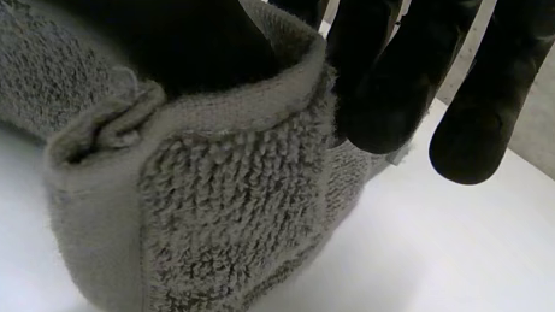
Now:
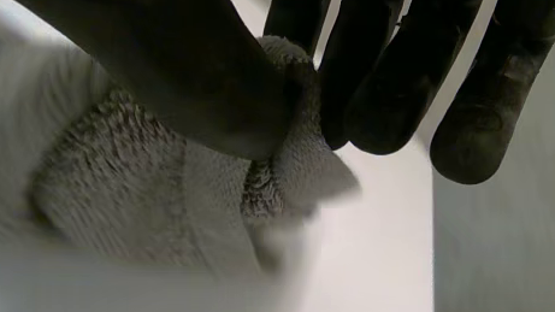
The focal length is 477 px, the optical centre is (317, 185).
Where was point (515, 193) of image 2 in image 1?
out of view
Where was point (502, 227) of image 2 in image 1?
out of view
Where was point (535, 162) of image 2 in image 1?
out of view
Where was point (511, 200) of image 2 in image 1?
out of view
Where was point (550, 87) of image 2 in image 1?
out of view
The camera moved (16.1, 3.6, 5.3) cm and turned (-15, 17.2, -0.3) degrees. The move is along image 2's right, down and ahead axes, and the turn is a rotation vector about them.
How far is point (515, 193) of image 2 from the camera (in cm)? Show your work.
Same point in image 1: out of view, so can't triangulate
Estimated depth ≈ 64.6 cm
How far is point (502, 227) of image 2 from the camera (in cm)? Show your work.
Same point in image 1: out of view, so can't triangulate
Estimated depth ≈ 67.7 cm
